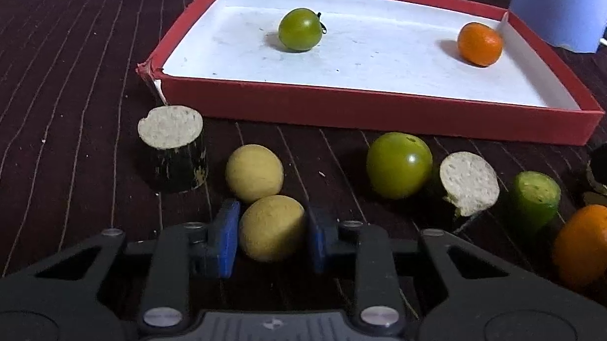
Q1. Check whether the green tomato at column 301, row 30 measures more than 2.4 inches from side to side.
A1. Nope

